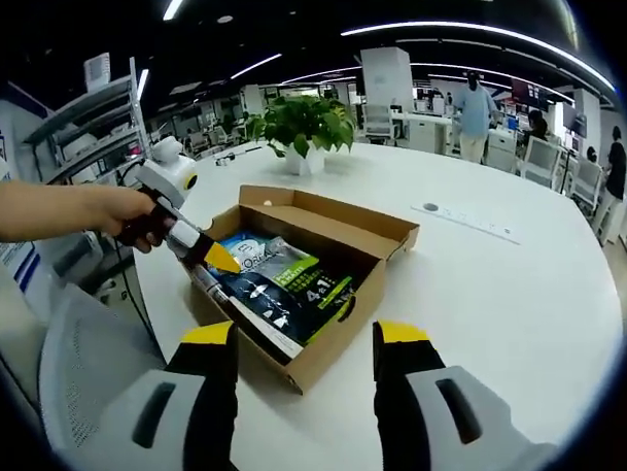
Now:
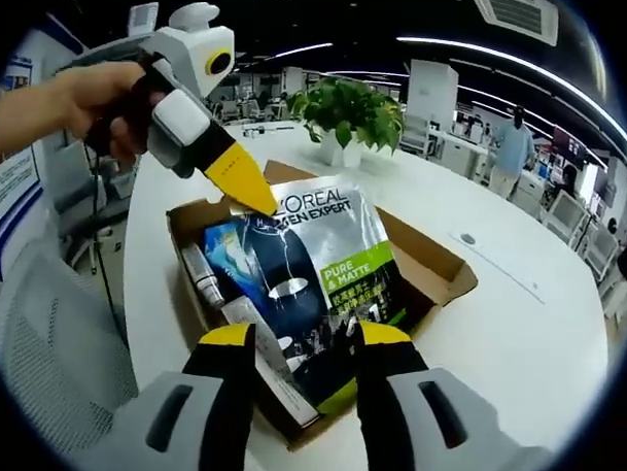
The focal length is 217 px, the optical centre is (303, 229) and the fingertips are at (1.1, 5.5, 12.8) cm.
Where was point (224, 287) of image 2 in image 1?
[226, 290]
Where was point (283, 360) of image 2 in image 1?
[272, 322]
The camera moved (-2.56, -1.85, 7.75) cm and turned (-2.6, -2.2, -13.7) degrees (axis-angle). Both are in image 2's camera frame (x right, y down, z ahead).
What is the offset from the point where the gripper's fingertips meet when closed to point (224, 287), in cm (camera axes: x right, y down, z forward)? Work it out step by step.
Same point in image 1: (226, 290)
Lens distortion: small
With the camera's turn undone = (226, 290) rotated by (2.6, 2.2, 13.7) degrees = (225, 260)
Parallax in y = 260 - 287 = -27 px
Pixels from centre = 260 - 229 = 31 px
Depth = (focal length * move down - pixels from centre * move ahead) / parallax = (217 * (-1.85) - 31 * 7.75) / (-27) = (-401.45 - 240.25) / (-27) = -641.7 / (-27) = 23.8 cm
Right of the camera ≈ -9.2 cm
Down from the camera ≈ 6.8 cm
From the fingertips = (right, down, depth) - fingertips = (-9.2, 6.8, 23.8) - (1.1, 5.5, 12.8) = (-10.3, 1.3, 11.0) cm
Between the fingers? no
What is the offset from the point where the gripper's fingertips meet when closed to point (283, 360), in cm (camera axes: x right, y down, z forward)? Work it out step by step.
Same point in image 1: (272, 322)
Lens distortion: too large to triangulate
Depth by eye ≈ 13.3 cm
Right of the camera ≈ -1.4 cm
Down from the camera ≈ 9.2 cm
From the fingertips = (right, down, depth) - fingertips = (-1.4, 9.2, 13.3) - (1.1, 5.5, 12.8) = (-2.5, 3.7, 0.5) cm
Between the fingers? no
